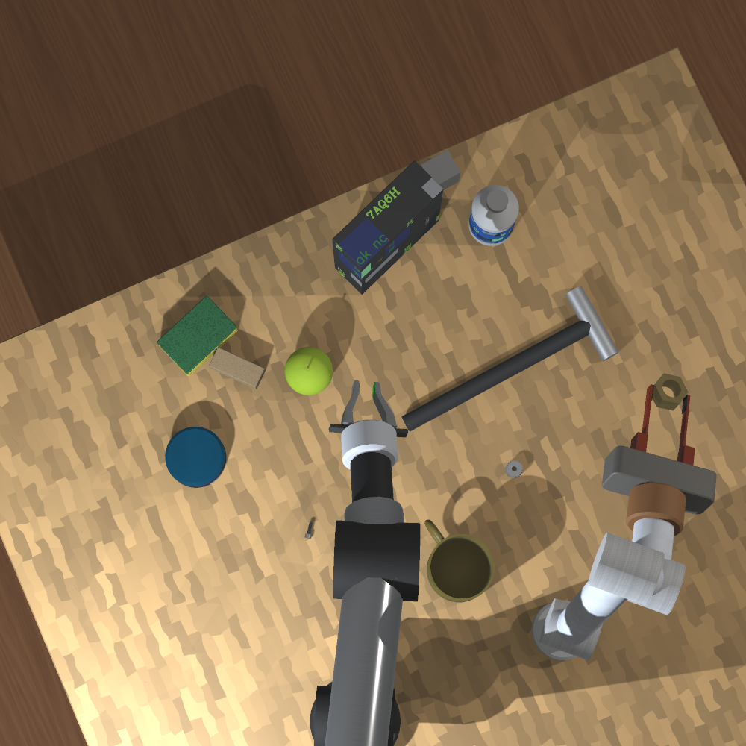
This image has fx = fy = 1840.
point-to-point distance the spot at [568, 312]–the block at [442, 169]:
0.3 meters
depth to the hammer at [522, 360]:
2.6 meters
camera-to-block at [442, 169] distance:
2.7 meters
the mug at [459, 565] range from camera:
2.6 meters
